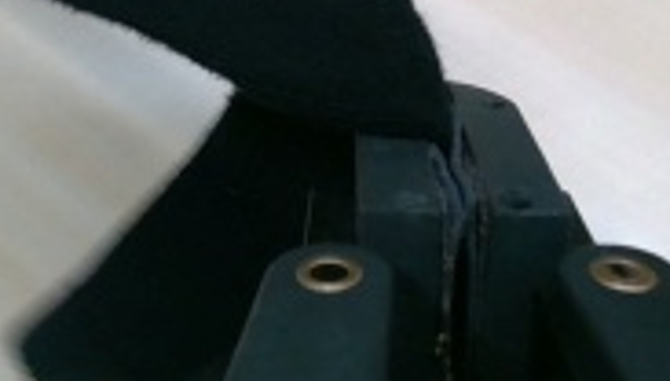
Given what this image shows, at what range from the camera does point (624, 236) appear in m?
0.200

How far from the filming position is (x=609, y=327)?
66 millimetres

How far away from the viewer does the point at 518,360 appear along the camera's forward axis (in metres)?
0.084

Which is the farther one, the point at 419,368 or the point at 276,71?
the point at 276,71

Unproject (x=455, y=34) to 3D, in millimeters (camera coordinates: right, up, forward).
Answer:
(35, 45, 225)

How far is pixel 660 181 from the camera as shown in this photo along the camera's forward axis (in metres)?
0.208

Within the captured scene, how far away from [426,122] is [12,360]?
128mm

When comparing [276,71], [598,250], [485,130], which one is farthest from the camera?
[276,71]

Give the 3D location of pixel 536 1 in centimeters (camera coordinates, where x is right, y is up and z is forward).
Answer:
(6.0, 5.6, 23.1)

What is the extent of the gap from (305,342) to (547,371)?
2.8 cm

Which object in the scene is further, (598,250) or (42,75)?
(42,75)

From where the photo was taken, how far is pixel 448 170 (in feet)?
0.308

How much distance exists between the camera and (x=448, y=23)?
0.226m

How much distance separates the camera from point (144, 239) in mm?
196

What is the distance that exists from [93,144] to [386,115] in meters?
0.125

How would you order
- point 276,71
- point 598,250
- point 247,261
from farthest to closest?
point 247,261
point 276,71
point 598,250

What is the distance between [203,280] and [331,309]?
12.3cm

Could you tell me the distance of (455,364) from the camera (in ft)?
0.292

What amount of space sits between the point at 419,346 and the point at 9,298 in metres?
0.136

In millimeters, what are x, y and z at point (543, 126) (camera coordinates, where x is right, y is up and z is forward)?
(57, 18, 213)

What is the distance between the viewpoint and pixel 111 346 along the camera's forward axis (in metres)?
0.184

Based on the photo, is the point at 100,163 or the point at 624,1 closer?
the point at 100,163

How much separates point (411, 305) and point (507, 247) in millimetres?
12
